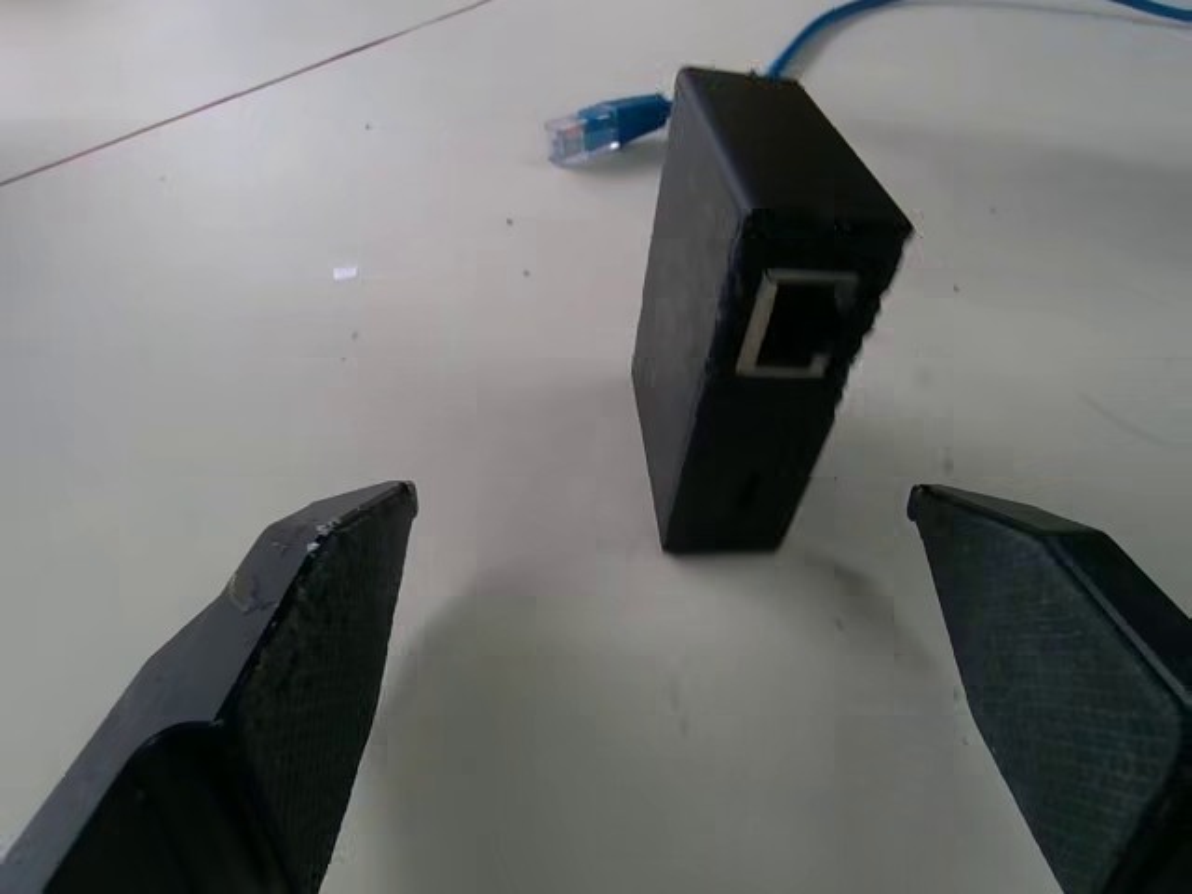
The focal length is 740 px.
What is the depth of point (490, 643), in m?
0.104
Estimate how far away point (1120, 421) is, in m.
0.133
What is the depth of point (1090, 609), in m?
0.066
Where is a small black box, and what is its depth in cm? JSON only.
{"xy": [775, 246], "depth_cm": 7.8}
